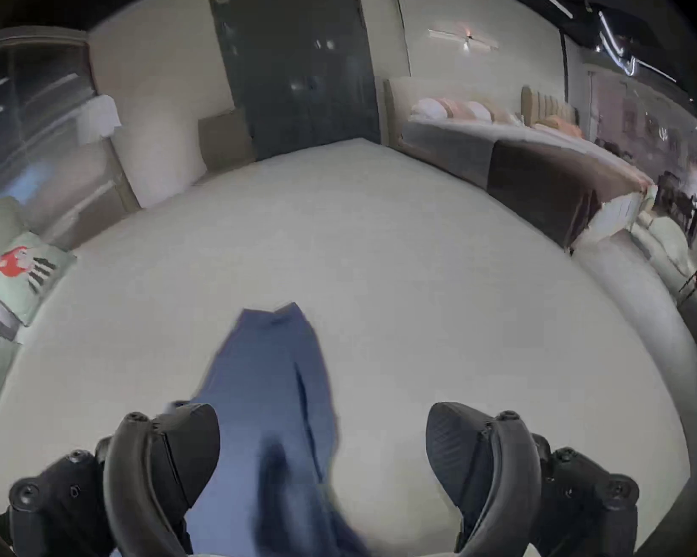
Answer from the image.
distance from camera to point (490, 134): 123.9 cm
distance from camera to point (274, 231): 39.9 cm
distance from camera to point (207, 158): 134.0 cm
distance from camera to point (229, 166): 139.3 cm
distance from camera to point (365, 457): 14.1 cm
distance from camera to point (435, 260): 30.0 cm
